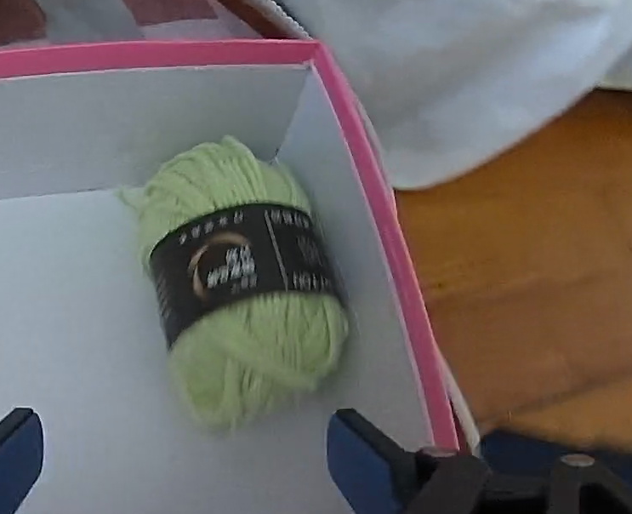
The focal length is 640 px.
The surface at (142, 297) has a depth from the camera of 29 cm.
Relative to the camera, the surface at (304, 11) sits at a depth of 27 cm.
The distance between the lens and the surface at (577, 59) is 31 cm.
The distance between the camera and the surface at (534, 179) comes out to 43 cm.
